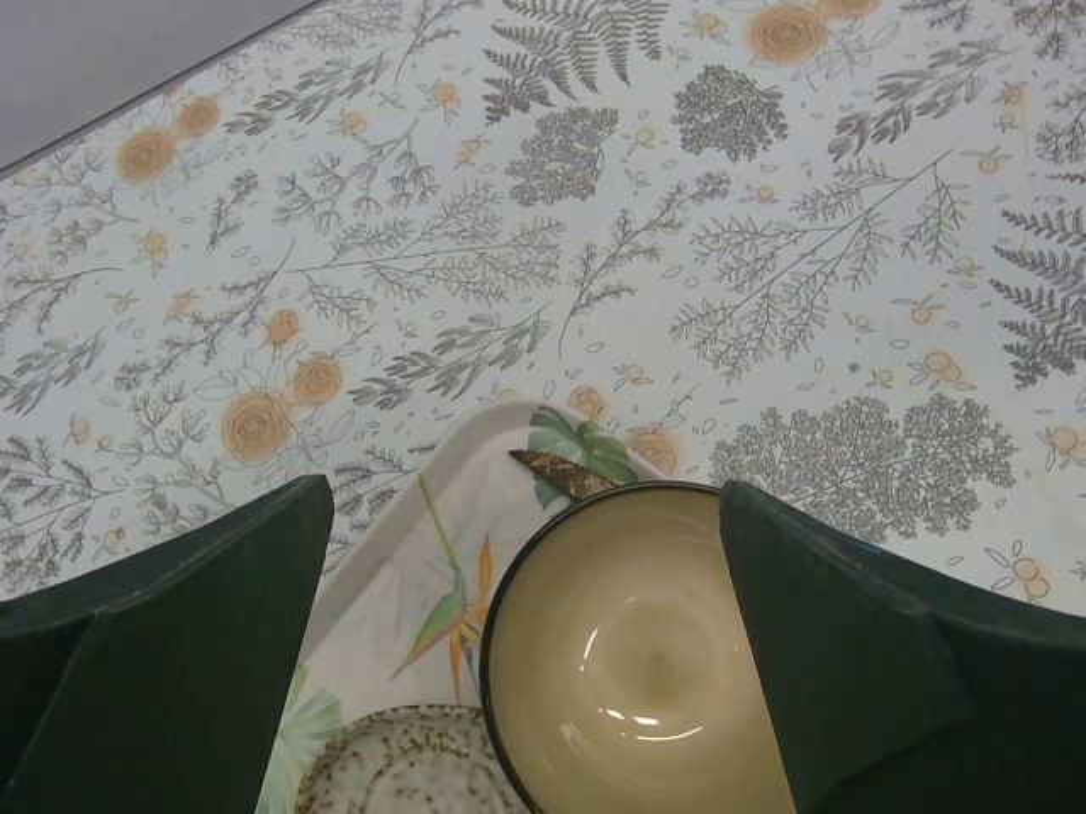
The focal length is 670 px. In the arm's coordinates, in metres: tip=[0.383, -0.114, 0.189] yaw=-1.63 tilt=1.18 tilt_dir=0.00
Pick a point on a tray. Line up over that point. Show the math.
Tray: pixel (370, 660)
Where the gripper would land: (565, 543)
Offset right in the image ≈ -0.096 m
Offset up in the image ≈ -0.046 m
Image right, in the arm's axes = (cos(yaw), sin(yaw)) = (cos(-1.63), sin(-1.63)) = (-0.059, -0.998)
Image up, in the arm's axes = (-sin(yaw), cos(yaw)) = (0.998, -0.059)
Move = offset right * image right + offset up * image up = -0.096 * (-0.059, -0.998) + (-0.046) * (0.998, -0.059) = (-0.040, 0.099) m
New position = tip + move = (0.383, -0.114) + (-0.040, 0.099) = (0.343, -0.015) m
Distance to move = sqrt((-0.040)^2 + 0.099^2) = 0.107 m
Already lined up (within 0.02 m)? 0.107 >= 0.02, so no
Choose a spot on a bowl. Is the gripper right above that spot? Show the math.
Bowl: pixel (623, 704)
Where the gripper would land: (565, 543)
Offset right in the image ≈ 0.020 m
Offset up in the image ≈ -0.060 m
Image right, in the arm's axes = (cos(yaw), sin(yaw)) = (cos(-1.63), sin(-1.63)) = (-0.059, -0.998)
Image up, in the arm's axes = (-sin(yaw), cos(yaw)) = (0.998, -0.059)
Move = offset right * image right + offset up * image up = 0.020 * (-0.059, -0.998) + (-0.060) * (0.998, -0.059) = (-0.061, -0.016) m
New position = tip + move = (0.383, -0.114) + (-0.061, -0.016) = (0.322, -0.130) m
Distance to move = sqrt((-0.061)^2 + (-0.016)^2) = 0.063 m
Lined up (within 0.02 m)? 0.063 >= 0.02, so no
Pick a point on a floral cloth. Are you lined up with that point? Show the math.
Floral cloth: pixel (774, 236)
Where the gripper would land: (565, 543)
Offset right in the image ≈ 0.103 m
Offset up in the image ≈ 0.158 m
Image right, in the arm's axes = (cos(yaw), sin(yaw)) = (cos(-1.63), sin(-1.63)) = (-0.059, -0.998)
Image up, in the arm's axes = (-sin(yaw), cos(yaw)) = (0.998, -0.059)
Move = offset right * image right + offset up * image up = 0.103 * (-0.059, -0.998) + 0.158 * (0.998, -0.059) = (0.152, -0.112) m
New position = tip + move = (0.383, -0.114) + (0.152, -0.112) = (0.535, -0.226) m
Distance to move = sqrt(0.152^2 + (-0.112)^2) = 0.189 m
Lined up (within 0.02 m)? 0.189 >= 0.02, so no
